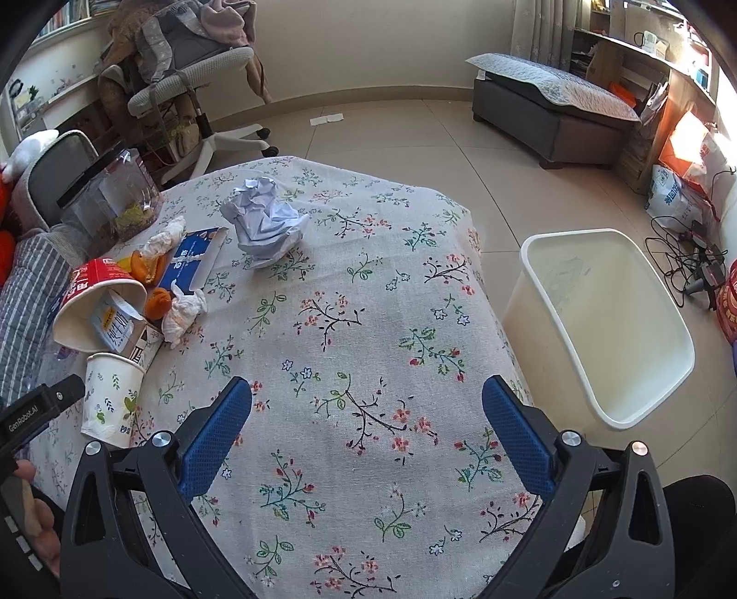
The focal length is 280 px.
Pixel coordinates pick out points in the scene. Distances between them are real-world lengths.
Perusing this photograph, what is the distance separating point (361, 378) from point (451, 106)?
165.5cm

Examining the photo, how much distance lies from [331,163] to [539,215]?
2.336 feet

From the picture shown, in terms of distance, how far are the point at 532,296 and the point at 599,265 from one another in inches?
7.88

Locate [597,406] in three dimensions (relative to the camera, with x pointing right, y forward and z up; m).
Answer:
(0.181, 0.159, -0.083)

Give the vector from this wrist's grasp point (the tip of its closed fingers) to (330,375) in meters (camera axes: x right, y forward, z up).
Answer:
(-0.029, 0.072, -0.017)

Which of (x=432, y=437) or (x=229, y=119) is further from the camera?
(x=229, y=119)

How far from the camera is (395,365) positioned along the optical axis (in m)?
0.199

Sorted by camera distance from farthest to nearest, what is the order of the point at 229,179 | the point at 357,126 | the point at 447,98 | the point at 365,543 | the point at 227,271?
1. the point at 447,98
2. the point at 357,126
3. the point at 229,179
4. the point at 227,271
5. the point at 365,543

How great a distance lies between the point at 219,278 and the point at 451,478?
283mm

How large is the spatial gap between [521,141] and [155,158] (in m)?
1.935

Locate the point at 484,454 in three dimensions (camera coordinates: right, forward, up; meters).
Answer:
(0.075, 0.154, -0.099)

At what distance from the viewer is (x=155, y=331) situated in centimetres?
21.9

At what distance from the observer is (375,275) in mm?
246

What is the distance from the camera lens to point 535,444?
0.065m

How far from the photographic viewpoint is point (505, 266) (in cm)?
59.6

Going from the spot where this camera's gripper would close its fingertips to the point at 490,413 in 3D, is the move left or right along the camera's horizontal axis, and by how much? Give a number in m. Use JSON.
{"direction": "right", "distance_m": 0.047}

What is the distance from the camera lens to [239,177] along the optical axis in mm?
406

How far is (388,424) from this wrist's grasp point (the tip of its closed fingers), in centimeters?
6.5

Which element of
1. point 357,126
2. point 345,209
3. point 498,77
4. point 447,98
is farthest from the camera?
point 447,98

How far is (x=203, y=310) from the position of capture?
0.247 metres

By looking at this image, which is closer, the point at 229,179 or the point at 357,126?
the point at 229,179

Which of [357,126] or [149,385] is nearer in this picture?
[149,385]

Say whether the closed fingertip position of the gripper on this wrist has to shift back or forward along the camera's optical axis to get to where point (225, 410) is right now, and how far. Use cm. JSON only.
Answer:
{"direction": "back", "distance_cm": 4.4}

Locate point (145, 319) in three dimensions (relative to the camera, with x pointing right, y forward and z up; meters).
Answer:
(-0.216, 0.213, -0.017)

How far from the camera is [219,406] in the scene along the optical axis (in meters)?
0.084

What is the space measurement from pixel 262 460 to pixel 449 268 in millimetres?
212

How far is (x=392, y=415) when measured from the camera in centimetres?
17.9
